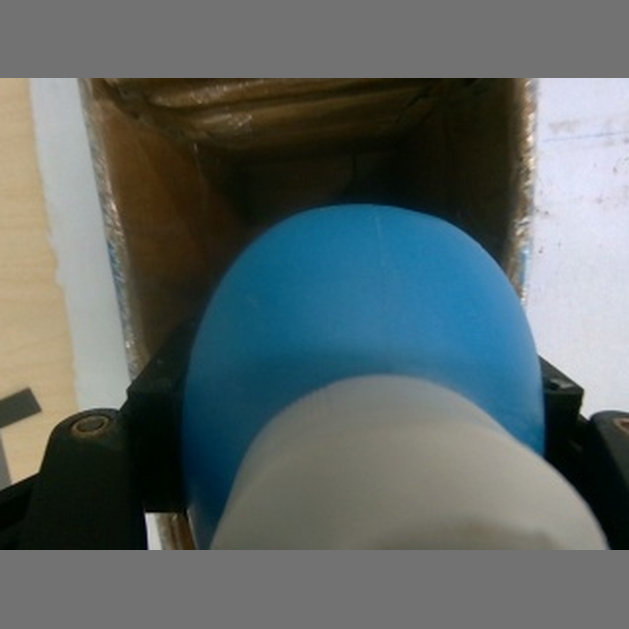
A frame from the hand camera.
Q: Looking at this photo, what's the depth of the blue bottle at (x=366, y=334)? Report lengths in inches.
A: Seen from the camera, the blue bottle at (x=366, y=334) lies at a depth of 3.1 inches.
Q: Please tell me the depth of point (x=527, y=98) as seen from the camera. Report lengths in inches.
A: Measured from the camera, point (x=527, y=98) is 3.8 inches away.
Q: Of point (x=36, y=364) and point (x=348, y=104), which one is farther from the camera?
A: Measured from the camera, the farther of point (x=348, y=104) and point (x=36, y=364) is point (x=36, y=364).
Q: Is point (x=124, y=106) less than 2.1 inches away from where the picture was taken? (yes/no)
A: no
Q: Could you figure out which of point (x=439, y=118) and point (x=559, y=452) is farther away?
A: Between point (x=439, y=118) and point (x=559, y=452), the one lying at greater depth is point (x=439, y=118).
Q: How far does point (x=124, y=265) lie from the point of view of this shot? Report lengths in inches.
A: The camera sees point (x=124, y=265) at a depth of 4.3 inches.
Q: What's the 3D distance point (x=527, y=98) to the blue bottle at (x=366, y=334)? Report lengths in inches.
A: Measured point to point, point (x=527, y=98) and the blue bottle at (x=366, y=334) are 2.6 inches apart.
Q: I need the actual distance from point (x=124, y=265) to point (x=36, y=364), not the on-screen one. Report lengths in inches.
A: As the crow flies, point (x=124, y=265) to point (x=36, y=364) is 10.2 inches.
